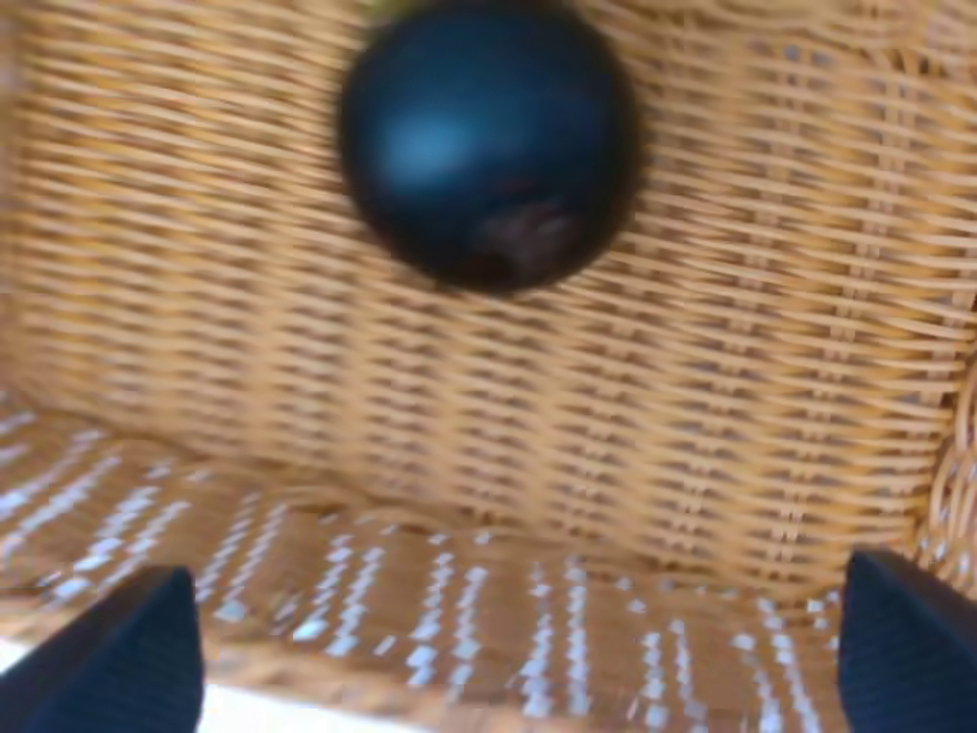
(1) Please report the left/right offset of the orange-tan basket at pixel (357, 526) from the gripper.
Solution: 3.5 centimetres to the left
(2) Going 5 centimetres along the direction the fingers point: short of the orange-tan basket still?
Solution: yep
